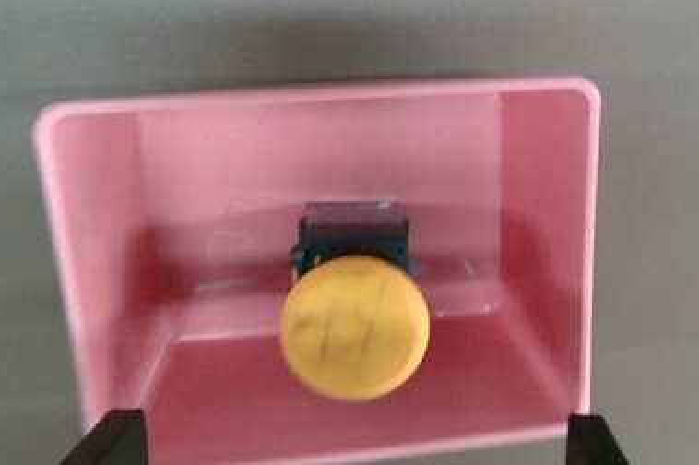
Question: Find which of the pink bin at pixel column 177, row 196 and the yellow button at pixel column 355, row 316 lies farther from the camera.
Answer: The pink bin.

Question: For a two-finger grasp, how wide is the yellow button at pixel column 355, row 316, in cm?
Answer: 3.8 cm.

